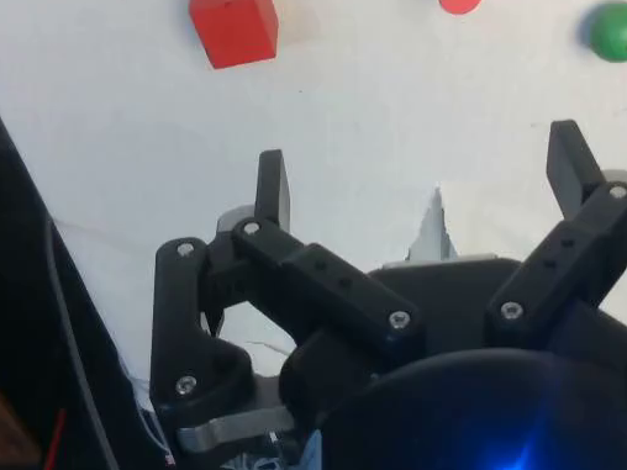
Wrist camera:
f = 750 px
Input: Compute the depth of the spot at pixel <74, 427> in camera coordinates. Answer in inches. Just the number.
Output: 44.2
Input: Let me know the depth of the spot at pixel <1, 448>. Answer in inches. Just the number.
Output: 41.9
Input: Looking at this photo, what's the depth of the spot at pixel <483, 162> (inches)? Just the number.
Output: 26.6
Input: How much more remote from the camera is the spot at pixel <225, 196> than the spot at pixel <407, 38> (inches)? Just the number.
Output: 4.9
Input: How far does the camera sit from the spot at pixel <124, 322> (inches)? Just the number.
Output: 33.8
